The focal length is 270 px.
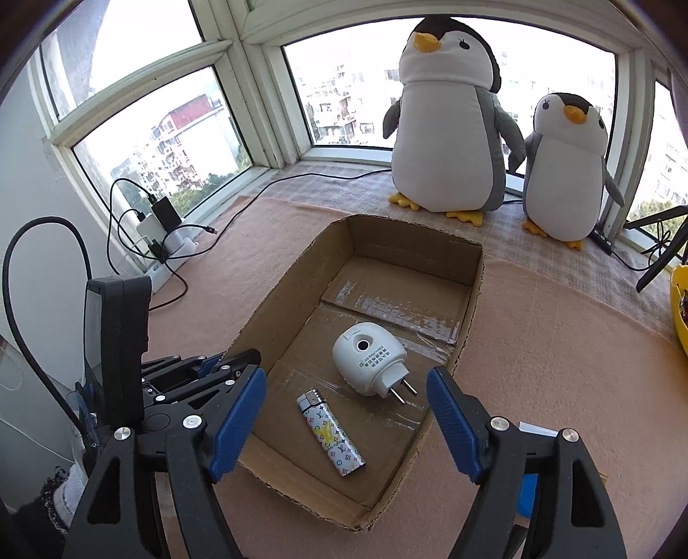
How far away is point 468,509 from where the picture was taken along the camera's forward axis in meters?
0.14

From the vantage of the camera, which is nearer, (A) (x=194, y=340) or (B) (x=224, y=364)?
(B) (x=224, y=364)

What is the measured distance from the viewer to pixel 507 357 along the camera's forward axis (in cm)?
21.7

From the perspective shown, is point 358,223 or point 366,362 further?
point 358,223

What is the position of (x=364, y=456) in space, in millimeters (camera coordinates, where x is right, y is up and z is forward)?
(16, -129, 191)

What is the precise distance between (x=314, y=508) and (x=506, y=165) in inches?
17.64

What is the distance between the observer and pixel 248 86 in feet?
1.37

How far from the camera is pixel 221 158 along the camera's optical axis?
0.51 metres

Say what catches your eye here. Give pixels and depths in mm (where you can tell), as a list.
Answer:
- open cardboard box (466,314)
- patterned white lighter (330,432): 197 mm

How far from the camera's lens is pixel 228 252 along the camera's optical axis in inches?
16.30

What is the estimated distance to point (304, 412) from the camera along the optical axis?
0.699ft

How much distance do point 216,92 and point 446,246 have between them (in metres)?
0.60

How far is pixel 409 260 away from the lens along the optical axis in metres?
0.29

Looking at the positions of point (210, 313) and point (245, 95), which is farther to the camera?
point (245, 95)

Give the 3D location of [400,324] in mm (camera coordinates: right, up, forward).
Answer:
(55, -25, 260)

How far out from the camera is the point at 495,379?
0.21m

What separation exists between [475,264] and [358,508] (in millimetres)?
244

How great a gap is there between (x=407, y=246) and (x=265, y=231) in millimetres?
254
